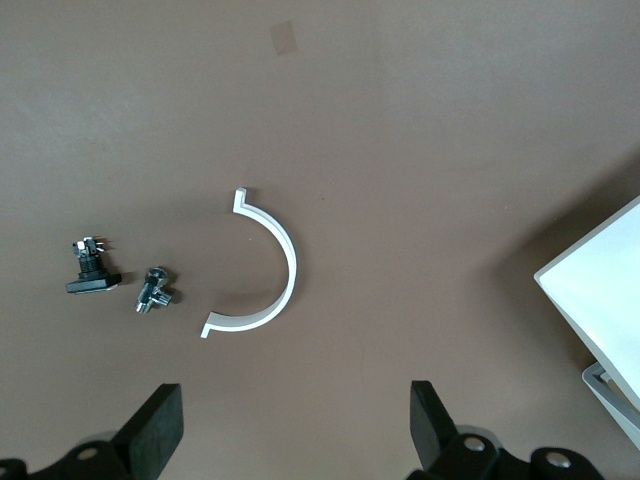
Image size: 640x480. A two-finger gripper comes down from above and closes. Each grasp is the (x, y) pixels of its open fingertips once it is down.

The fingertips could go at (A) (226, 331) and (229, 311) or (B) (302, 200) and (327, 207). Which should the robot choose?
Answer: A

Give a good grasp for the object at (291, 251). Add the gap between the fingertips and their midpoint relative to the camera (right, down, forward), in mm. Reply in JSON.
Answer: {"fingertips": [[277, 282], [301, 288]], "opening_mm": 30, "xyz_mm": [-41, 51, 480]}

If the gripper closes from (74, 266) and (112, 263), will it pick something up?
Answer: Yes

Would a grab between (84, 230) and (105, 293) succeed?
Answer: Yes

